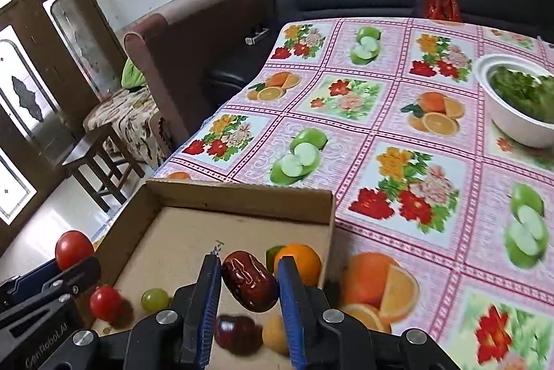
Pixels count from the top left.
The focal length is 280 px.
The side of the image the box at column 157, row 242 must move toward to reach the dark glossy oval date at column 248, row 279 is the right.
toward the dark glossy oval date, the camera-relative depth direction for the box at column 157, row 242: closer
